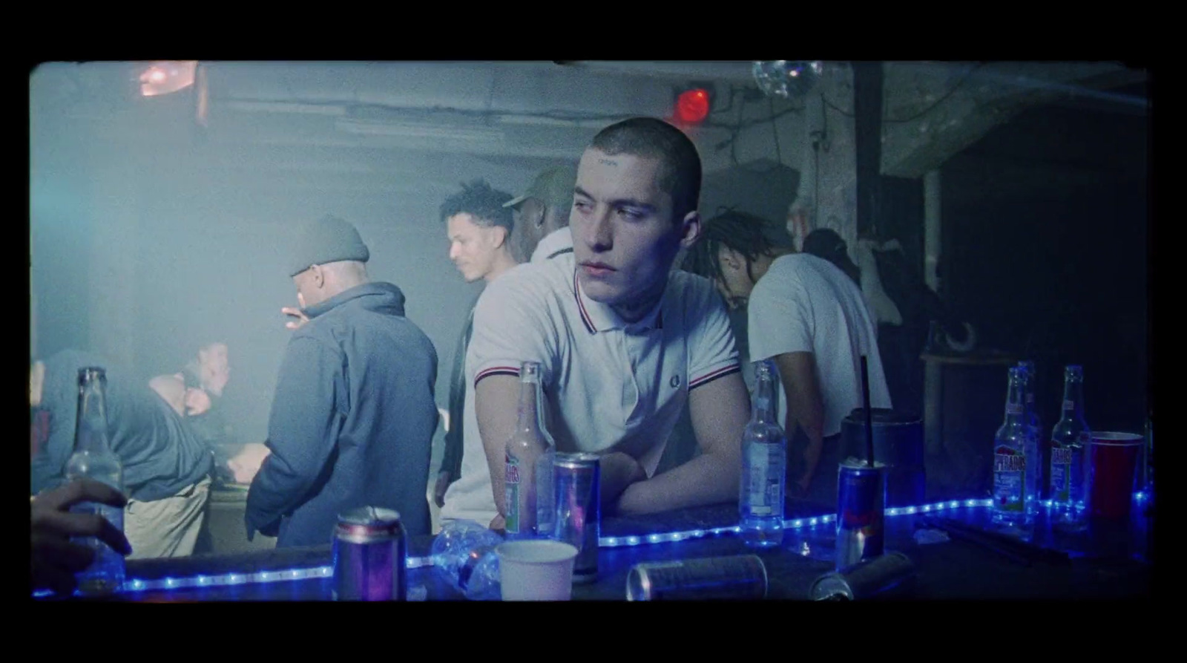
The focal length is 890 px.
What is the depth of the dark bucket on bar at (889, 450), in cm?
241.2
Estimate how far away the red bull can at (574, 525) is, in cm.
174.2
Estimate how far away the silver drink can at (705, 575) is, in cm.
162.6
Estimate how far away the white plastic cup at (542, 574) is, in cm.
157.2
